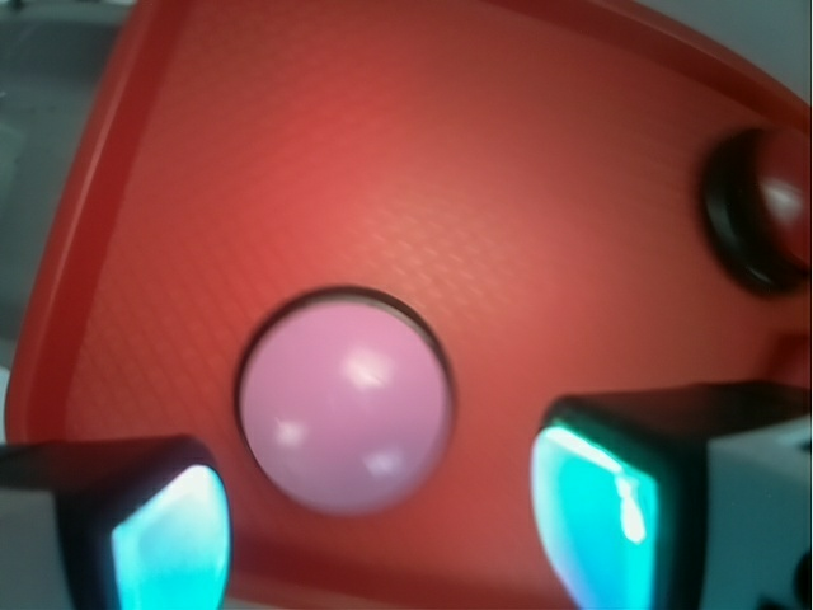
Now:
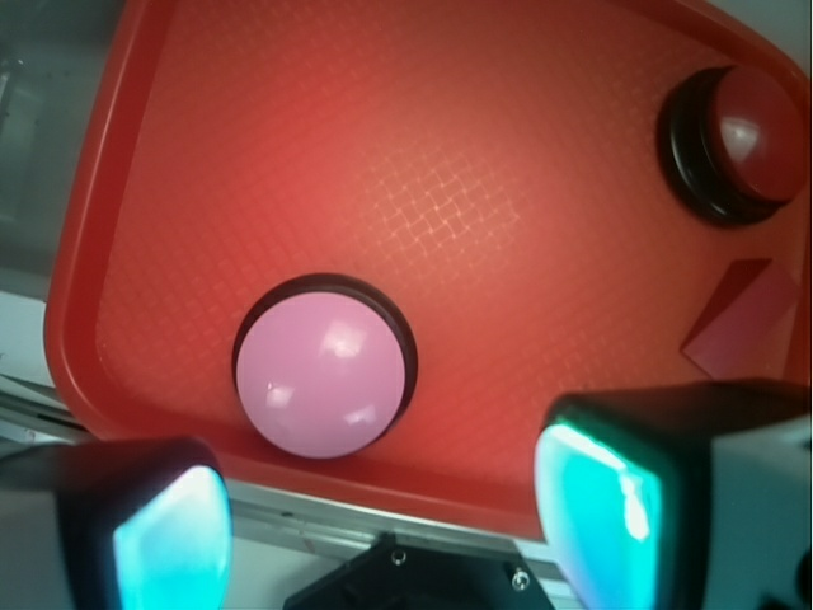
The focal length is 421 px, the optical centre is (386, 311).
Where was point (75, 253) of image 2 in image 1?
[48, 315]
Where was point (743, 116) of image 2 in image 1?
[788, 182]
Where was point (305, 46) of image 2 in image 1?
[321, 91]
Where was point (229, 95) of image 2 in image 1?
[234, 142]
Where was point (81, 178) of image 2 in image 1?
[60, 229]
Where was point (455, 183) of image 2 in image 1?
[483, 246]
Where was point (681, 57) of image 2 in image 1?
[717, 116]
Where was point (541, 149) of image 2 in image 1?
[576, 210]
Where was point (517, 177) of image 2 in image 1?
[551, 240]
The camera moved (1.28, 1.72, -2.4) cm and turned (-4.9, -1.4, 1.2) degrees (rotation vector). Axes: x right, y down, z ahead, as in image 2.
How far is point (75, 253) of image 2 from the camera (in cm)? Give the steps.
Match in image 1: (48, 315)
Lens distortion: too large to triangulate
Depth ≈ 18.2 cm
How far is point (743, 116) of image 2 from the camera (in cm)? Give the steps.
Match in image 1: (788, 182)
Lens distortion: too large to triangulate
Depth ≈ 18.8 cm
